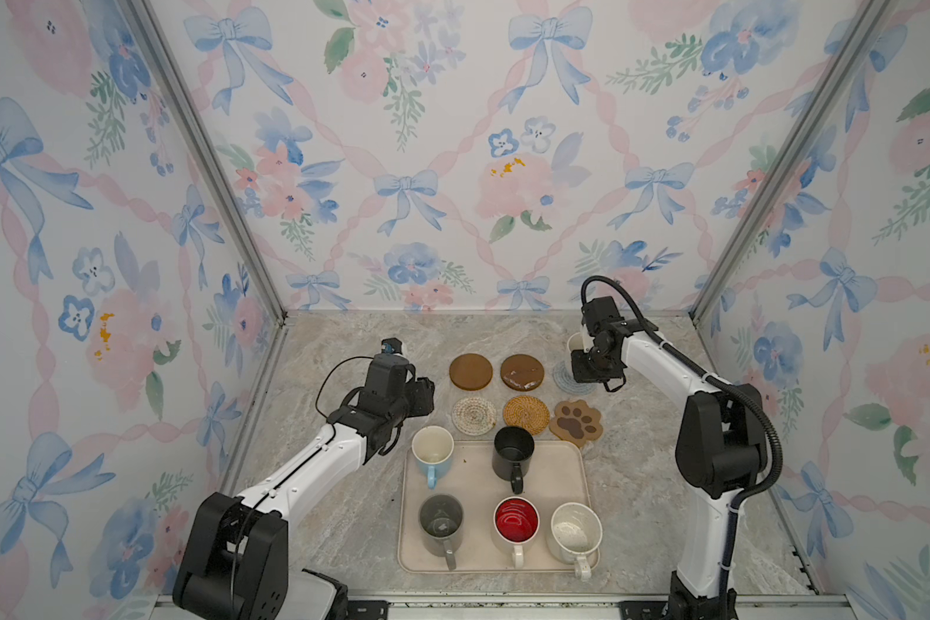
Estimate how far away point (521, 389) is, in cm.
106.2
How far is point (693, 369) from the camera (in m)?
0.614
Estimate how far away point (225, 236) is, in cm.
100.8
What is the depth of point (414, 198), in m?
1.006
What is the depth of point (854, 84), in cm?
77.9
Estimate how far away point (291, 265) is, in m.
1.143
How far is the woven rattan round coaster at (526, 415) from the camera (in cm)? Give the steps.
Physical size ≈ 10.9 cm
Edge pixels: (503, 415), (550, 415)
Size in the image = 550 − 503 = 47 px
Focal length ≈ 440 px
Distance from the camera = focal length × physical size / size in the image = 440 × 10.9 / 47 = 102.0 cm
